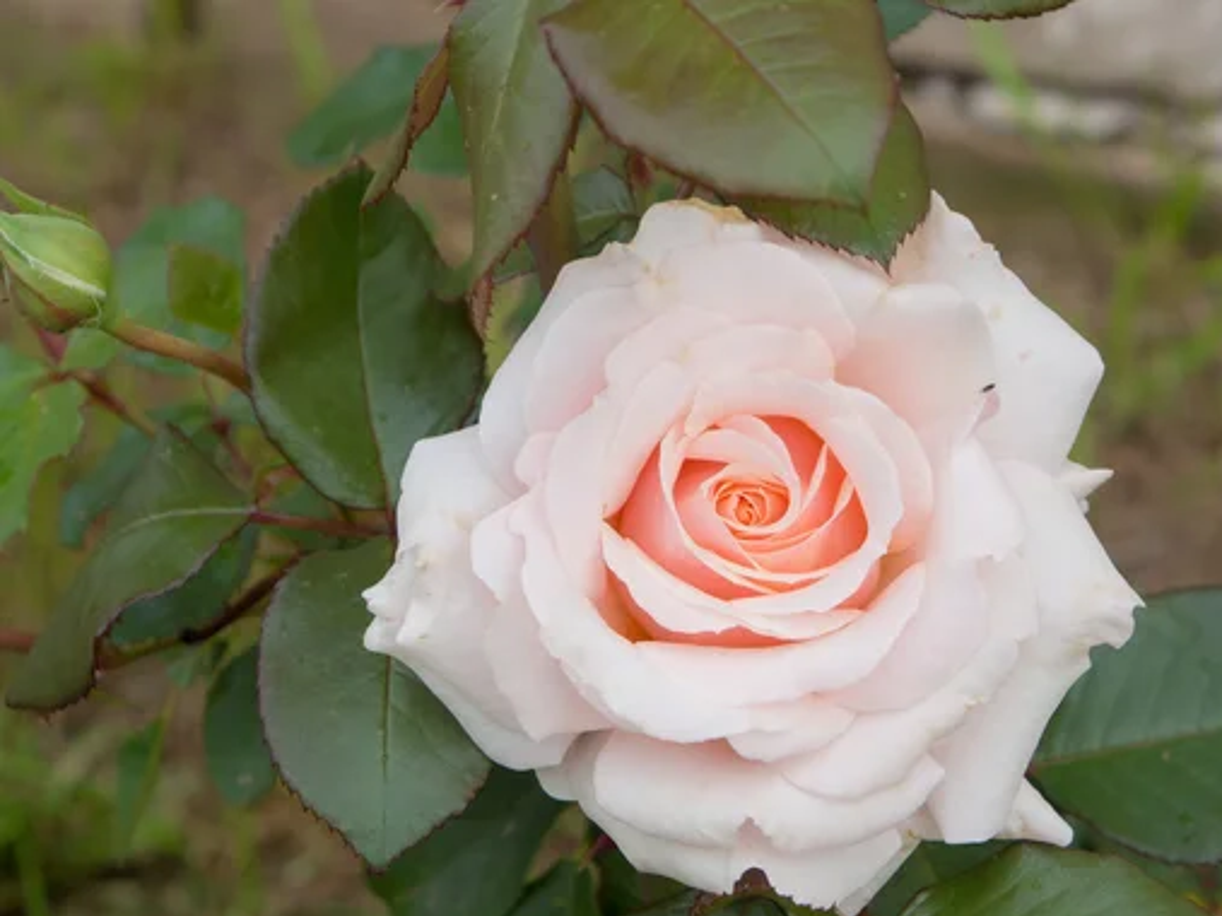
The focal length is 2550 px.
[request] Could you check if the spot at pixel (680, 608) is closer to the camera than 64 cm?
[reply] yes
